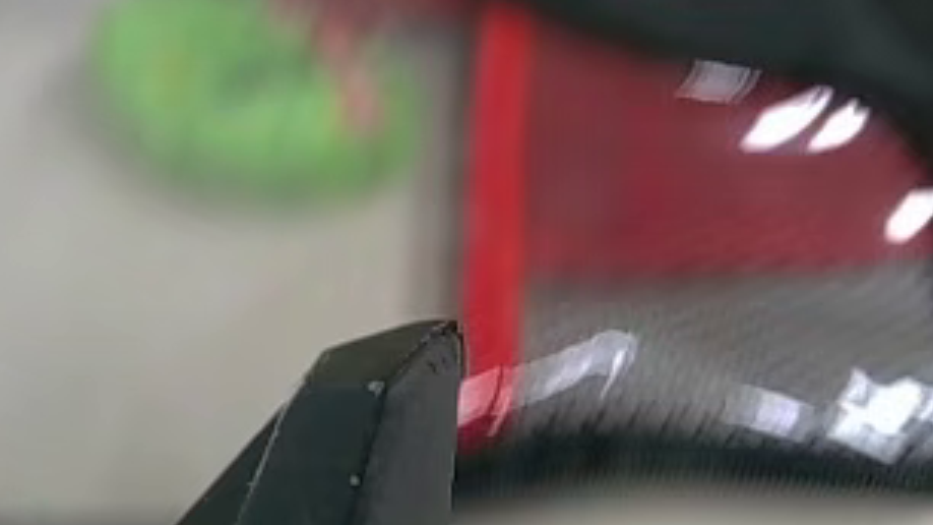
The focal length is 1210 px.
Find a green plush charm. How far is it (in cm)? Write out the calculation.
Position in the image: (239, 99)
Opposite edges: (109, 13), (381, 176)
Span in pixels = √((381 - 109)² + (176 - 13)²) = 317 px
Physical span ≈ 7.0 cm
Distance from the camera = focal length × physical span / span in pixels = 1210 × 7.0 / 317 = 26.7 cm
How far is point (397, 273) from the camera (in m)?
0.241
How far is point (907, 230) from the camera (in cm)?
26.9
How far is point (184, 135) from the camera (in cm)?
24.4
